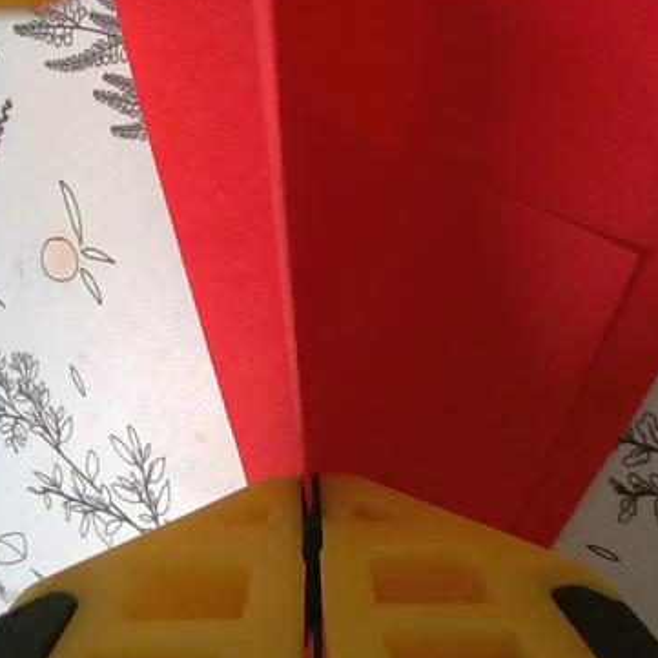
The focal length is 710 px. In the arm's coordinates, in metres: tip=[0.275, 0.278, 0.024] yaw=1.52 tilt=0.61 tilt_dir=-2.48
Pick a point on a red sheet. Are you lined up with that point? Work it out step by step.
Red sheet: at (586, 11)
Going straight down, the gripper lands at: (340, 484)
Gap right in the image ≈ 0.035 m
Gap up in the image ≈ 0.063 m
Image right, in the arm's axes = (cos(yaw), sin(yaw)) = (cos(1.52), sin(1.52)) = (0.051, 0.999)
Image up, in the arm's axes = (-sin(yaw), cos(yaw)) = (-0.999, 0.051)
Move = gap right · image right + gap up · image up = 0.035 · (0.051, 0.999) + 0.063 · (-0.999, 0.051) = (-0.061, 0.038) m
New position = tip + move = (0.275, 0.278) + (-0.061, 0.038) = (0.214, 0.316) m
Length of the move = √((-0.061)² + 0.038²) = 0.072 m
Lined up (within 0.02 m)? 0.072 ≥ 0.02, so no
